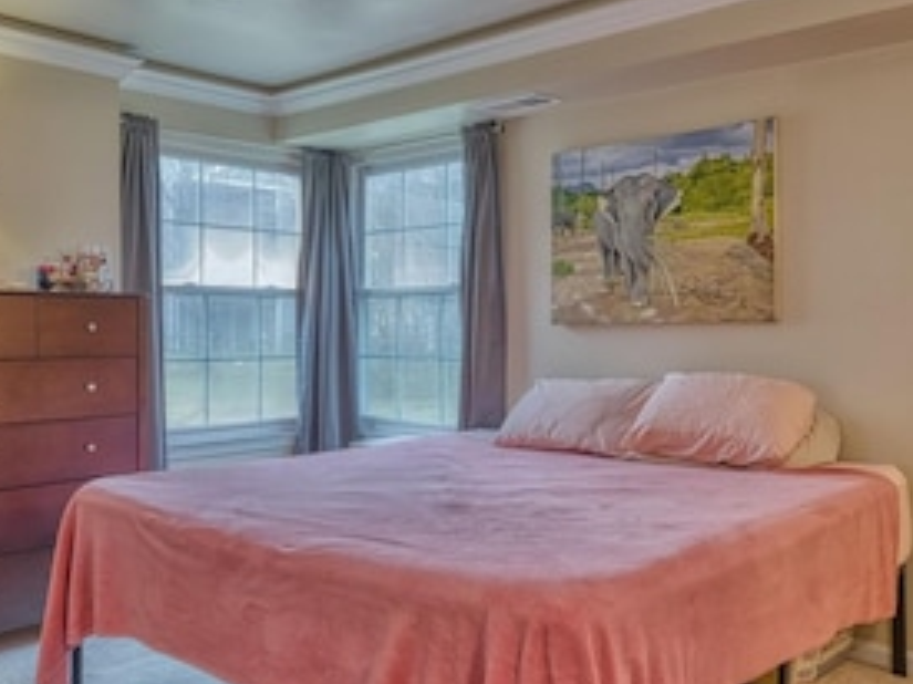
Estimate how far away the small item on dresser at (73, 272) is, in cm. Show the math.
Opposite edges: (34, 271), (111, 271)
Physical size: about 31.3 cm
Size in pixels = 111 - 34 = 77 px
Focal length: about 960 px
Distance = focal length * physical size / size in pixels = 960 * 31.3 / 77 = 390.2 cm
